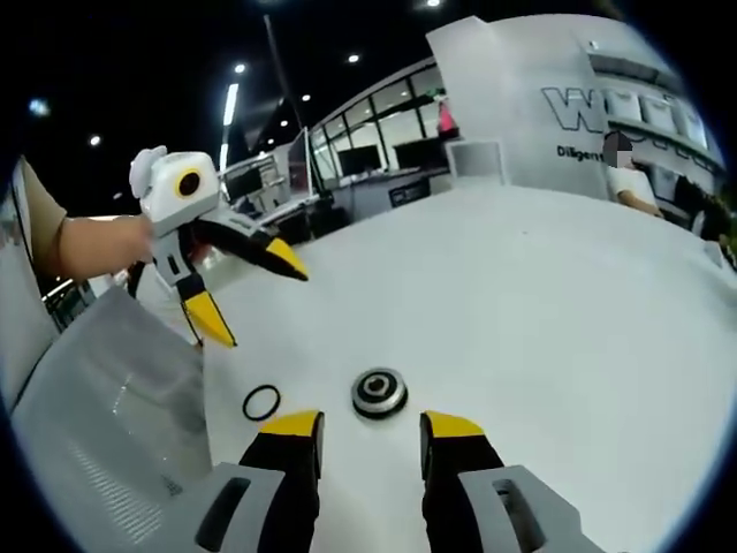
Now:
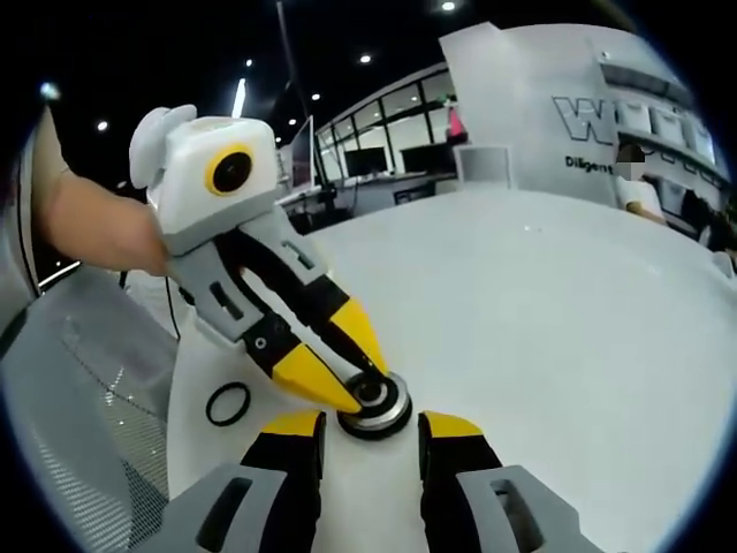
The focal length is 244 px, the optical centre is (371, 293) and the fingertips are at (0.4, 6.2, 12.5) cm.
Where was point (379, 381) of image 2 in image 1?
[380, 376]
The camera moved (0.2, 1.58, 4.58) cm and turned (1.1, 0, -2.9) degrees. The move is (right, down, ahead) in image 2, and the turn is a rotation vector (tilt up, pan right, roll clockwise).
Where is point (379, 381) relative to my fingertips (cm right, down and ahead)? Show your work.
In image 1: (380, 376)
Lens distortion: small
Corrected for the turn = (380, 376) rotated by (-1.1, 0, 2.9) degrees = (376, 382)
Disparity in x = 376 - 379 = -3 px, too small to triangulate
Estimated depth ≈ 13.3 cm
Right of the camera ≈ 0.5 cm
Down from the camera ≈ 5.1 cm
Offset = (right, down, depth) - fingertips = (0.5, 5.1, 13.3) - (0.4, 6.2, 12.5) = (0.1, -1.1, 0.8) cm
Between the fingers? maybe
